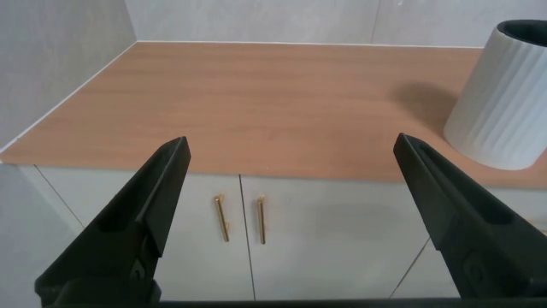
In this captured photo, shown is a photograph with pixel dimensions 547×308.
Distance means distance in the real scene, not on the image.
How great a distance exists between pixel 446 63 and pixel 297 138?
0.580 m

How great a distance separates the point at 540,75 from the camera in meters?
0.365

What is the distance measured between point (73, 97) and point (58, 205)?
0.248 meters

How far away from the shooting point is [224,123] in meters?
0.560

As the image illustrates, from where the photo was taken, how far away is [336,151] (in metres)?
0.497

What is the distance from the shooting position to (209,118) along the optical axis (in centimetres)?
57.6

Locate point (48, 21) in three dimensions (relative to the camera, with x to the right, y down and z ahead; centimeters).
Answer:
(-47.9, -29.2, 59.0)

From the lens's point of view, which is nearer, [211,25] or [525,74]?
[525,74]

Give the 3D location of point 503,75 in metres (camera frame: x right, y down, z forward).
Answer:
(0.335, -0.118, 0.393)

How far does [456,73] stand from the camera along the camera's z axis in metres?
0.744

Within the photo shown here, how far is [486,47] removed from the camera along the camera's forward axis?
414 millimetres

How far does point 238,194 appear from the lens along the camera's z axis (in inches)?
20.60

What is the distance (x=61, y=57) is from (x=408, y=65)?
88.6cm

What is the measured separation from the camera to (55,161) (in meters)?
0.486

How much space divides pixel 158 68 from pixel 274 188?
0.510 metres

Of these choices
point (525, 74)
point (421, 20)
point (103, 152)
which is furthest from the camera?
point (421, 20)

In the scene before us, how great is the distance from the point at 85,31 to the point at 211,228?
0.588m

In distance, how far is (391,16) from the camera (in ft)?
2.739

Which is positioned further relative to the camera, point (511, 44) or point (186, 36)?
point (186, 36)

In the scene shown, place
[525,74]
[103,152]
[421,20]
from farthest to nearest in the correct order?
[421,20] > [103,152] > [525,74]

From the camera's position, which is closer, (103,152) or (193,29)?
(103,152)

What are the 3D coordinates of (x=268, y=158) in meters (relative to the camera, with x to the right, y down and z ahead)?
(-0.005, 0.001, 0.483)

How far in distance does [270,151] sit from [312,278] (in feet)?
1.599
